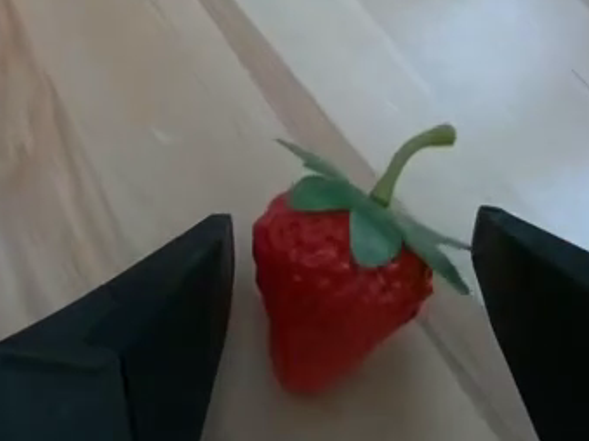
Is the strawberry near x=336, y=289 at a distance of less than 2in from the tips of the gripper fingers?
(1) Yes
(2) No
1
